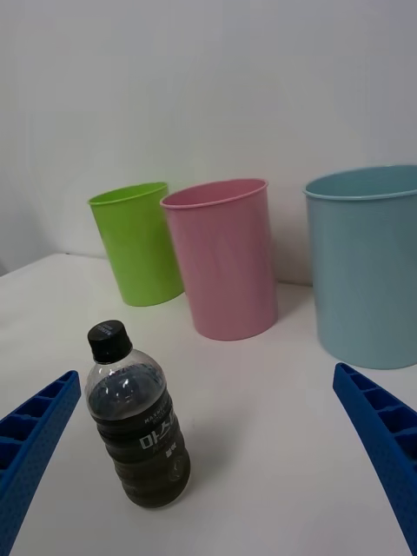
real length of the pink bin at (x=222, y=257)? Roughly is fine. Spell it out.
ten inches
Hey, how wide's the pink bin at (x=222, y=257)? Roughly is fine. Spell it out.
six inches
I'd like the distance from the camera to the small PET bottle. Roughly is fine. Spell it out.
eleven inches
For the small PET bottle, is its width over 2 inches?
yes
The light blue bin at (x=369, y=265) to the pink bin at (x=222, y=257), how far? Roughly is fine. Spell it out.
seven inches
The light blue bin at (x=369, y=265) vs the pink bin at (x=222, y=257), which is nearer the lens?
the light blue bin
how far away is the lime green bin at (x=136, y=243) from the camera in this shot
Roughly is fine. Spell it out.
twenty-five inches
